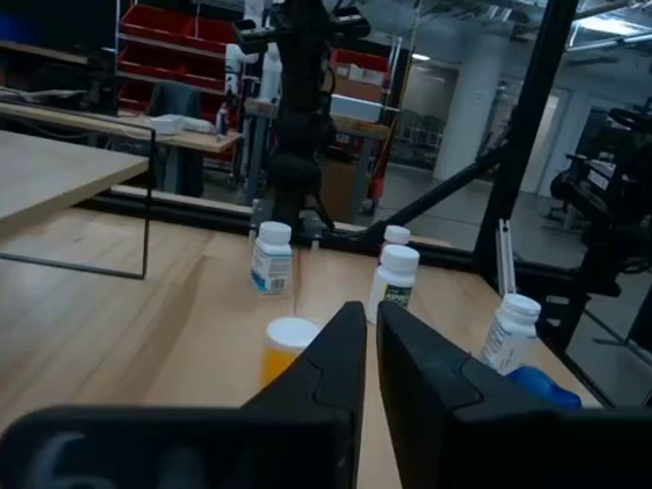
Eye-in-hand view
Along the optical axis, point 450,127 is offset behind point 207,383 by 4.48 meters.
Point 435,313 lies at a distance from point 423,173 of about 4.72 meters.
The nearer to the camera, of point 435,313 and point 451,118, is point 435,313.
